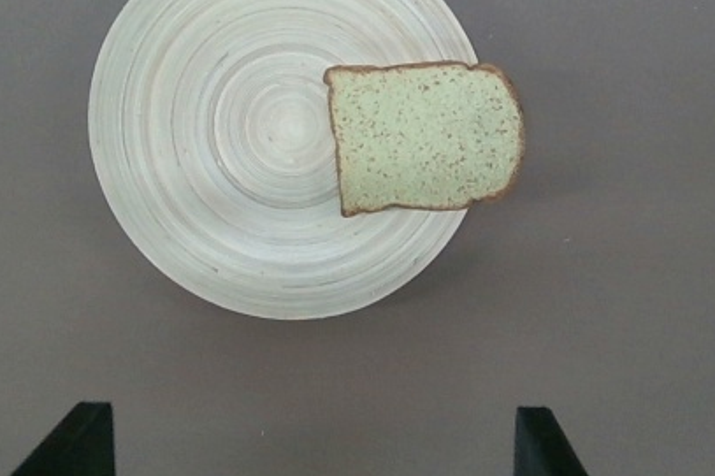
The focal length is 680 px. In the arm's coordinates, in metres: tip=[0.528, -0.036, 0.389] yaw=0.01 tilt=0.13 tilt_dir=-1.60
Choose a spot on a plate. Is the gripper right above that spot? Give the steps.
Plate: pixel (211, 144)
Going straight down, the gripper lands at: (349, 142)
Error right in the picture ≈ -0.110 m
Error up in the picture ≈ -0.005 m
Picture right, in the arm's axes = (cos(yaw), sin(yaw)) = (cos(0.01), sin(0.01)) = (1.000, 0.010)
Picture up, in the arm's axes = (-sin(yaw), cos(yaw)) = (-0.010, 1.000)
Move = error right × picture right + error up × picture up = -0.110 × (1.000, 0.010) + (-0.005) × (-0.010, 1.000) = (-0.110, -0.006) m
Target = tip + move = (0.528, -0.036) + (-0.110, -0.006) = (0.418, -0.042) m
Length of the move = √((-0.110)² + (-0.006)²) = 0.110 m
Lined up (within 0.02 m)? 0.110 ≥ 0.02, so no
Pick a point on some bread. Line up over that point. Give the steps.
Bread: pixel (431, 137)
Going straight down, the gripper lands at: (349, 142)
Error right in the picture ≈ 0.060 m
Error up in the picture ≈ 0.005 m
Picture right, in the arm's axes = (cos(yaw), sin(yaw)) = (cos(0.01), sin(0.01)) = (1.000, 0.010)
Picture up, in the arm's axes = (-sin(yaw), cos(yaw)) = (-0.010, 1.000)
Move = error right × picture right + error up × picture up = 0.060 × (1.000, 0.010) + 0.005 × (-0.010, 1.000) = (0.060, 0.006) m
Target = tip + move = (0.528, -0.036) + (0.060, 0.006) = (0.588, -0.030) m
Length of the move = √(0.060² + 0.006²) = 0.060 m
Lined up already (within 0.02 m)? 0.060 ≥ 0.02, so no
